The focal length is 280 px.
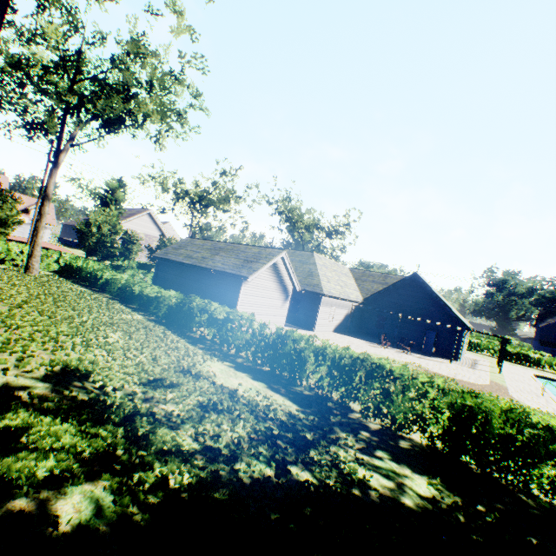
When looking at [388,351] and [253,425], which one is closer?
[253,425]

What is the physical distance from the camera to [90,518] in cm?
266

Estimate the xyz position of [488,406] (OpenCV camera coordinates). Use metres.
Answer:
(4.99, 3.03, 6.58)

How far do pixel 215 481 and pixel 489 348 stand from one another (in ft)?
157

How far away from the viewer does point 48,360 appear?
17.1 ft

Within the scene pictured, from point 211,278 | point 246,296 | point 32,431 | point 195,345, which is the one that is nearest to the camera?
point 32,431

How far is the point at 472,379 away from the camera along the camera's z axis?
19016mm

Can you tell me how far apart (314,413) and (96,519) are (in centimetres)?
624

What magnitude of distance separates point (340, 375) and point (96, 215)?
31.3m

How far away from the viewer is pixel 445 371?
64.6 feet

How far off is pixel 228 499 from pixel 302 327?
2188 cm

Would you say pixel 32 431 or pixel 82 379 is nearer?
pixel 32 431

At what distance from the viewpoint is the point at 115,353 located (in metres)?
7.66

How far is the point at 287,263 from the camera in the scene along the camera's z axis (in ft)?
62.0

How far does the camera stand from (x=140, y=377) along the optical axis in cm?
646

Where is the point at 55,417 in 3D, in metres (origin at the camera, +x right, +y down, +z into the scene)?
(-3.03, 1.89, 3.78)

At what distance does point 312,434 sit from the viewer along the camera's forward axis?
6645 millimetres

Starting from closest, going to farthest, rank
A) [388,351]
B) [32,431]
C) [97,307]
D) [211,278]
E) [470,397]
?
[32,431] < [470,397] < [97,307] < [211,278] < [388,351]

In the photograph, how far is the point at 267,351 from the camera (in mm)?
11055

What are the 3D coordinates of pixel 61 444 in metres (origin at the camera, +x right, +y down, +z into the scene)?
(-2.72, 2.08, 3.48)

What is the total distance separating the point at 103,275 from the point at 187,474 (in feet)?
68.3

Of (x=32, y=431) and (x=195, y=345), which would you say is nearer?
(x=32, y=431)

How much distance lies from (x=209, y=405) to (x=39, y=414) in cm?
301
